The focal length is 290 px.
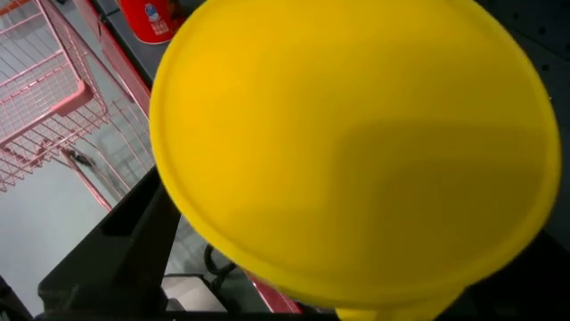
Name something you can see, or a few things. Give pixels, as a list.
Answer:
- pink cart (44, 98)
- yellow lid (357, 134)

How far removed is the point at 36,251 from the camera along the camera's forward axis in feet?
4.131

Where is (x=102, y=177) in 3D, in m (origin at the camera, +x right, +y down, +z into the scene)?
(-0.832, 0.074, 1.331)

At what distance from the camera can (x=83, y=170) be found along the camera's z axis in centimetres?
133.9

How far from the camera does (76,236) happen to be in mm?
1257

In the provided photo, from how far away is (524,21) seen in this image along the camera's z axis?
26.8 cm

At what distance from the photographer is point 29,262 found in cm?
124.7

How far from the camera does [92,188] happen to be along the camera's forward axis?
129.6 cm

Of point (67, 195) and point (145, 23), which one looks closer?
point (145, 23)

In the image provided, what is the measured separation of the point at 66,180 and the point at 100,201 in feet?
0.765

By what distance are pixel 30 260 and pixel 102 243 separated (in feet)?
5.301

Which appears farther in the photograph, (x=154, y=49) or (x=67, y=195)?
(x=67, y=195)

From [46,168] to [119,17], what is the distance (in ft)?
4.395

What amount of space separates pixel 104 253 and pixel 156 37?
1.116 feet

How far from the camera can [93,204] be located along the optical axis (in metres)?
1.297

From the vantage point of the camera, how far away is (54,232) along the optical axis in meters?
1.277

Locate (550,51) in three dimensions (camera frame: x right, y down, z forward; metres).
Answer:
(0.233, -0.098, 0.263)
